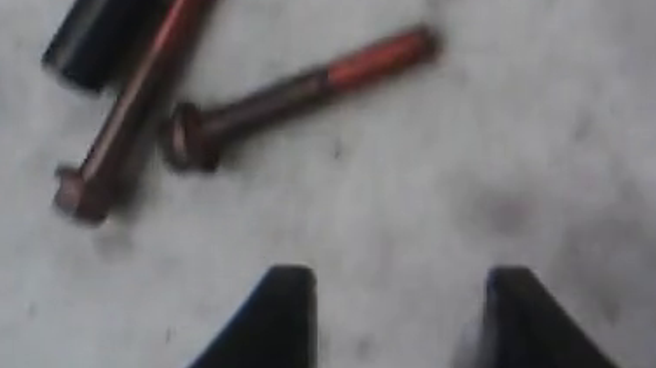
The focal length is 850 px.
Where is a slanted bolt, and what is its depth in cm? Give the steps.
Pixel: (299, 98)
Endpoints: (160, 148), (432, 58)
Size in pixels = √((432 − 160)² + (148 − 58)²) = 287 px
True size ≈ 7.1 cm
Depth = focal length × true size / size in pixels = 850 × 7.1 / 287 = 21.0 cm
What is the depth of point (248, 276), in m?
0.220
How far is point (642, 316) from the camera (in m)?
0.198
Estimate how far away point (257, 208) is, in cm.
22.0
